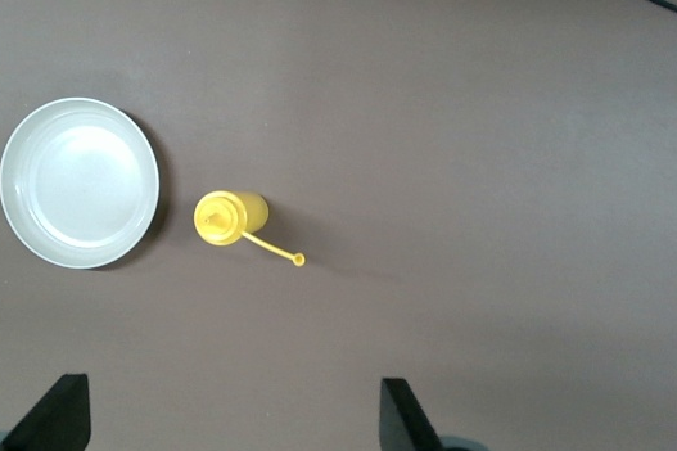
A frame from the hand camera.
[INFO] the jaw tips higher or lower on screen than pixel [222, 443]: Higher
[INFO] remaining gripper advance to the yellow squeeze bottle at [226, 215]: 0.27 metres
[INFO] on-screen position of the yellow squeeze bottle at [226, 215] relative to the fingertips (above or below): Above
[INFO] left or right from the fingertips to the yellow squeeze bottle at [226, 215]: Left
